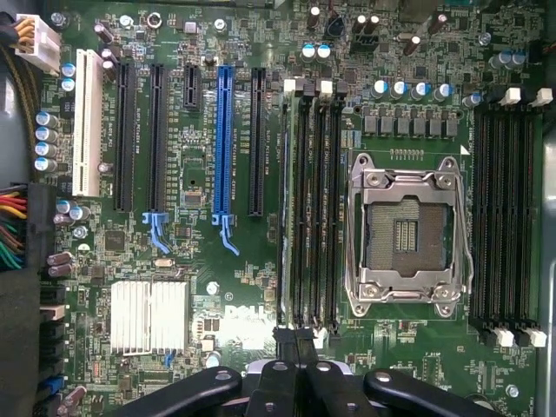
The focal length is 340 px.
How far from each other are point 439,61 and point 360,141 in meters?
0.075

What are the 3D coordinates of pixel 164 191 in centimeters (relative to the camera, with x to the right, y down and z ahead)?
(-7.1, -1.3, 21.6)

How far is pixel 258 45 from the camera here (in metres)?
0.219

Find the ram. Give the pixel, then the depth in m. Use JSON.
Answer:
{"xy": [286, 200], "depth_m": 0.218}

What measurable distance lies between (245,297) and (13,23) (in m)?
0.216

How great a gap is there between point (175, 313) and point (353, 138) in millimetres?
157

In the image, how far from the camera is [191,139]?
217mm

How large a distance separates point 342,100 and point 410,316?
5.69 inches

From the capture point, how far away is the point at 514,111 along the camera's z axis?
216mm

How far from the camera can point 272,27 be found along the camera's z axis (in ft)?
0.720

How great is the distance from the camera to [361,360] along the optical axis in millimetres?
221

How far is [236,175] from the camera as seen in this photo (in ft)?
0.716

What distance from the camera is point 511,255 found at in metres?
0.222

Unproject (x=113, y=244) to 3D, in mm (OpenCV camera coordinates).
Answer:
(-103, 20, 215)

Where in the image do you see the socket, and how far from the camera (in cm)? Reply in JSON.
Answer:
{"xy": [407, 229], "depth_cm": 22.0}

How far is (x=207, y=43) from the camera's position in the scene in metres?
0.218
